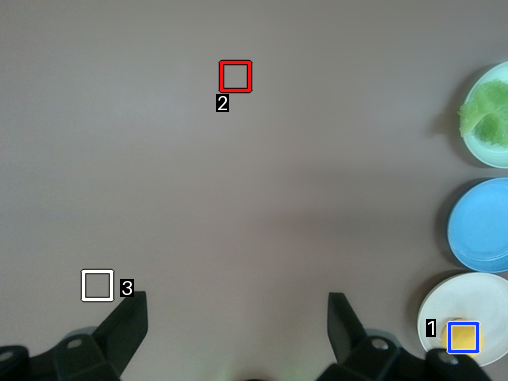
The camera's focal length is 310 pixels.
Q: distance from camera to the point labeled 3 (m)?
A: Somewhere near 0.658 m.
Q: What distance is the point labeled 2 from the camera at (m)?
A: Somewhere near 0.580 m.
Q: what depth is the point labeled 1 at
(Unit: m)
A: About 0.641 m from the camera.
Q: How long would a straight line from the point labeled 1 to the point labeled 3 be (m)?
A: Straight line: 0.785 m.
